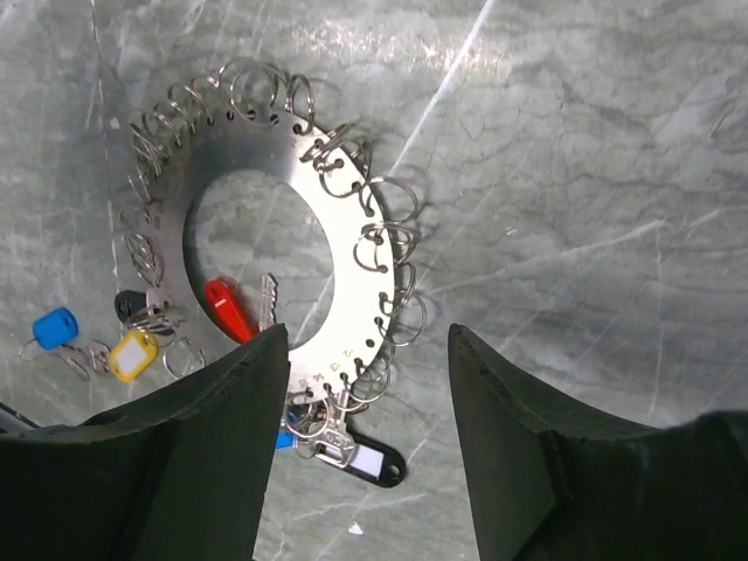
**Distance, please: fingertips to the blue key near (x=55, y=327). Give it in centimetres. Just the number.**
27

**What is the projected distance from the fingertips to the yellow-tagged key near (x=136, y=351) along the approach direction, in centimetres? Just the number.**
6

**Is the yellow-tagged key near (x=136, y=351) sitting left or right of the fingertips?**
left

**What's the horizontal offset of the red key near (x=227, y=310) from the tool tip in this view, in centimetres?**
7 to the left

